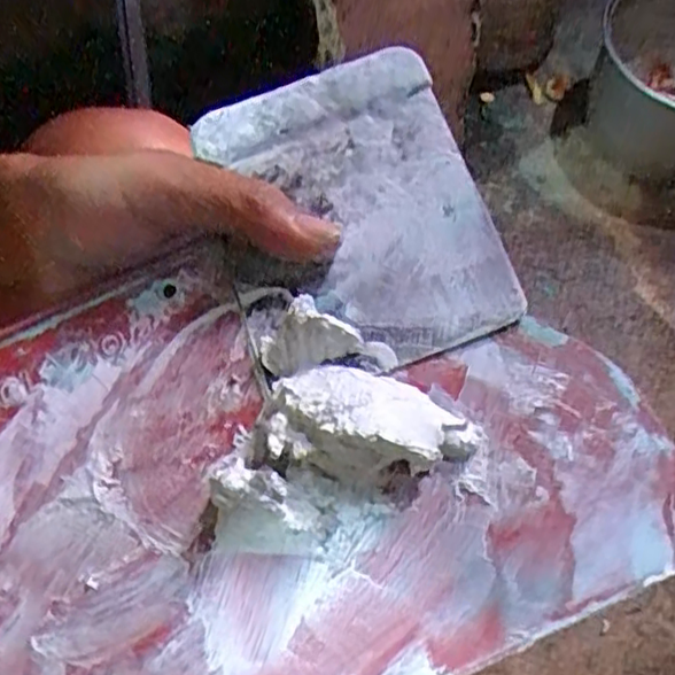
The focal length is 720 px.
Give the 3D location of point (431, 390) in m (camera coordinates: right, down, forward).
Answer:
(0.026, 0.015, 0.199)

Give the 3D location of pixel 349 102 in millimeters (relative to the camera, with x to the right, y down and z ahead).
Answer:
(4, -75, 229)

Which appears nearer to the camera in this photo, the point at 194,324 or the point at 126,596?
the point at 126,596

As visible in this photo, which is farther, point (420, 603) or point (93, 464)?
point (93, 464)

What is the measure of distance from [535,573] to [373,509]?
0.043 meters

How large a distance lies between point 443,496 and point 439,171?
95 millimetres

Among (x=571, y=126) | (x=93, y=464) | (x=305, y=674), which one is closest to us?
(x=305, y=674)

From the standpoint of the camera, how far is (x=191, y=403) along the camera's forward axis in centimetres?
20.8

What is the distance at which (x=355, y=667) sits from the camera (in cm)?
17.7

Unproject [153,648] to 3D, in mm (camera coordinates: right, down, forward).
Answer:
(-48, 80, 186)

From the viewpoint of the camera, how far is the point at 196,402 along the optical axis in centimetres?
20.8

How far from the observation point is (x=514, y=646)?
175 mm

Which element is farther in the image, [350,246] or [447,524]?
[350,246]

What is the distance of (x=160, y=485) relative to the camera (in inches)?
7.90

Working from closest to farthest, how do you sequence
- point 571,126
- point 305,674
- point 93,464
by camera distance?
1. point 305,674
2. point 93,464
3. point 571,126

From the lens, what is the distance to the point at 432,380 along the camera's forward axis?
7.85 inches

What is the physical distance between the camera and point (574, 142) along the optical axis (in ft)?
2.488

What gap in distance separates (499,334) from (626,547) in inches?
2.46

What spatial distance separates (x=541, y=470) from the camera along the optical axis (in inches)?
7.37

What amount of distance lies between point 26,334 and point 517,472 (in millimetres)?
153

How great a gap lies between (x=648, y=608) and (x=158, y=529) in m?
0.603

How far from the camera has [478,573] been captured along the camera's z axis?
180 millimetres

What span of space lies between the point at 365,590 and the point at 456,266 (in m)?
0.091
